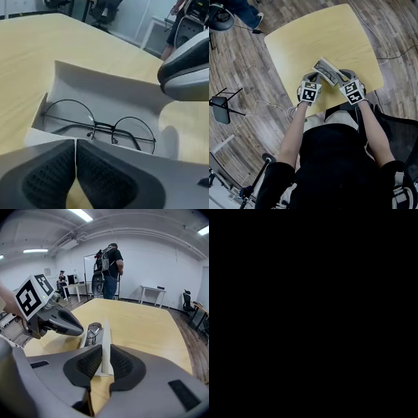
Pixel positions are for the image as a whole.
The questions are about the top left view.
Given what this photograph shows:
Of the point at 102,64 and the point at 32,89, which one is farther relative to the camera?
the point at 102,64

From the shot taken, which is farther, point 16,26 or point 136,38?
point 136,38

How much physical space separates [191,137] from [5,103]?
0.277 meters

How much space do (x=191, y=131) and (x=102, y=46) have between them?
10.81 inches

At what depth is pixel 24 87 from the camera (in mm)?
163

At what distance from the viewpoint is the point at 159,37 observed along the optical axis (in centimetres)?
293.0

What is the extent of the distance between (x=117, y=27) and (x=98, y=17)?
704 millimetres

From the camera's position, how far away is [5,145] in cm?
11.3

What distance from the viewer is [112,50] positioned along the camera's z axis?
345 mm

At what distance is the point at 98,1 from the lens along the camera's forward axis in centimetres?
233.4

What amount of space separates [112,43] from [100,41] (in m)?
0.037

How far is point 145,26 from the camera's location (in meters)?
2.930

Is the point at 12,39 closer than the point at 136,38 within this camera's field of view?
Yes

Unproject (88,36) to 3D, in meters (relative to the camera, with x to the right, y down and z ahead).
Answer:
(-0.042, -0.194, 0.359)

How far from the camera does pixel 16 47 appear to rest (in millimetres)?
212

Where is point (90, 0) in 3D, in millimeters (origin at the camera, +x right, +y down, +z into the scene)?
(-225, -2382, 2577)

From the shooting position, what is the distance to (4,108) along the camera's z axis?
13.4cm

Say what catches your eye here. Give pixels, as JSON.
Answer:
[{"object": "round wire glasses", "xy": [98, 127]}, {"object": "open glasses case", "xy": [94, 83]}]
